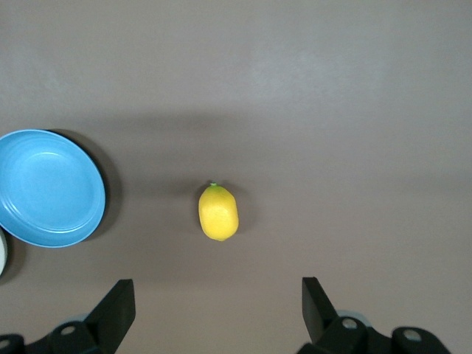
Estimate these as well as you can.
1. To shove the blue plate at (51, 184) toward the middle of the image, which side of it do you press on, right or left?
left
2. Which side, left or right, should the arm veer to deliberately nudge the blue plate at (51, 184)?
left
